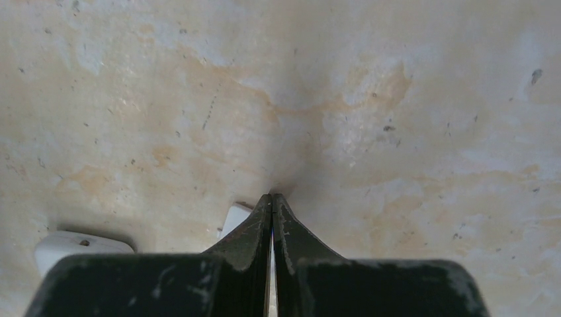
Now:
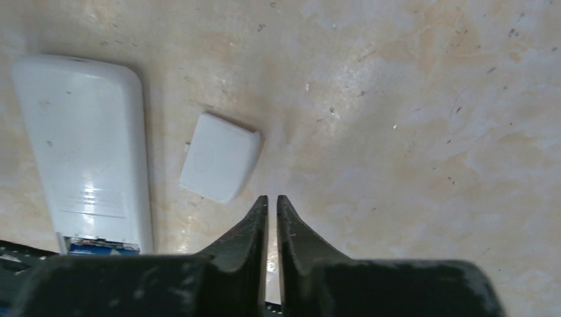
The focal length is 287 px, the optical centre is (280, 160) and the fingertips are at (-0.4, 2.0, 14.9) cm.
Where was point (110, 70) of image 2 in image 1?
[111, 245]
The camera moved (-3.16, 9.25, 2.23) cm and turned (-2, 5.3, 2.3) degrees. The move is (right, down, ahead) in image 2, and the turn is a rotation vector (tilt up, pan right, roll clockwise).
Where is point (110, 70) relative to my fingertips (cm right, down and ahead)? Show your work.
In image 1: (111, 245)
Lens distortion: small
With the camera's turn undone = (111, 245) rotated by (2, -5.3, -2.3) degrees = (79, 247)
Shift in y = 247 - 70 = 177 px
Pixels from centre = 247 - 160 = 87 px
Depth = (focal length * move down - pixels from centre * move ahead) / shift = (287 * 9.25 - 87 * 2.23) / 177 = (2654.75 - 194.01) / 177 = 2460.74 / 177 = 13.9 cm
Right of the camera = (x - centre x) * depth / focal length = (110 - 280) * 13.9 / 287 = -8.2 cm
Down from the camera = (y - centre y) * depth / focal length = (70 - 160) * 13.9 / 287 = -4.4 cm
Offset = (right, down, depth) - fingertips = (-8.2, -4.4, 13.9) - (-0.4, 2.0, 14.9) = (-7.8, -6.4, -1.0) cm
Between the fingers? no
